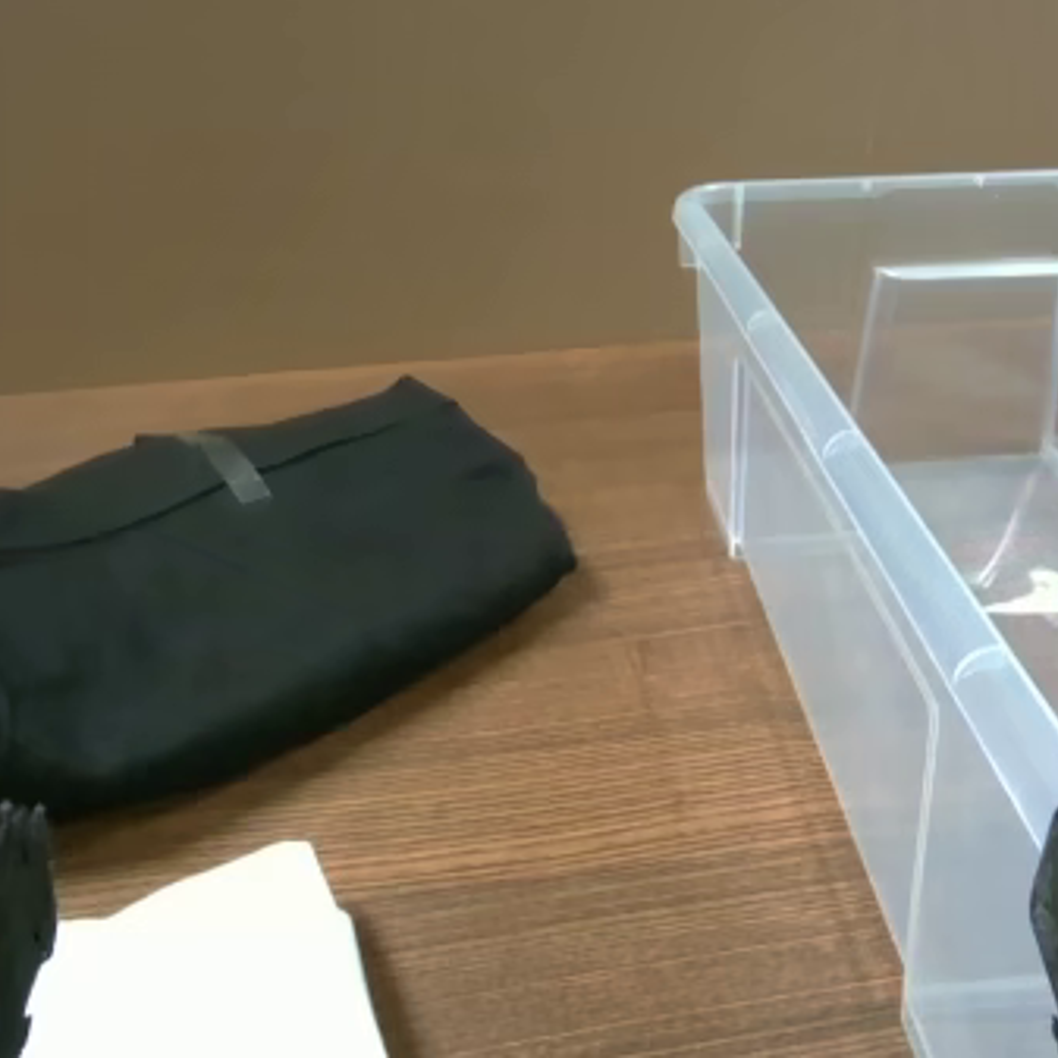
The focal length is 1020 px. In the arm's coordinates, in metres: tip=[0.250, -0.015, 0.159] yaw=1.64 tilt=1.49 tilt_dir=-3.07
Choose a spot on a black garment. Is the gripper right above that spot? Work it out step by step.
Black garment: at (155, 623)
Where the gripper would land: below the picture
Gap right in the picture ≈ -0.136 m
Gap up in the picture ≈ 0.207 m
Picture right, in the arm's axes = (cos(yaw), sin(yaw)) = (cos(1.64), sin(1.64)) = (-0.069, 0.998)
Picture up, in the arm's axes = (-sin(yaw), cos(yaw)) = (-0.998, -0.069)
Move = gap right × picture right + gap up × picture up = -0.136 × (-0.069, 0.998) + 0.207 × (-0.998, -0.069) = (-0.197, -0.150) m
New position = tip + move = (0.250, -0.015) + (-0.197, -0.150) = (0.053, -0.165) m
Distance to move = √((-0.197)² + (-0.150)²) = 0.248 m
Lined up (within 0.02 m)? 0.248 ≥ 0.02, so no
